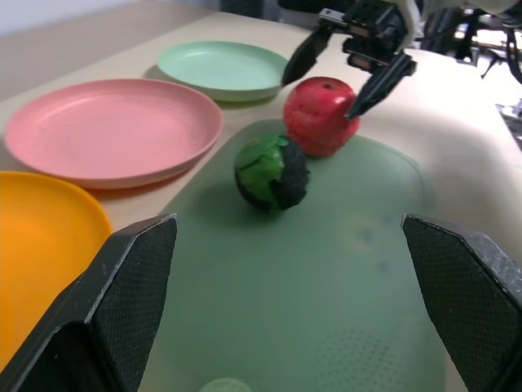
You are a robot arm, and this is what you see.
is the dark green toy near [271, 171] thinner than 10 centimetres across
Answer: yes
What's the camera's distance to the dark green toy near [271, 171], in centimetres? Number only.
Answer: 22.0
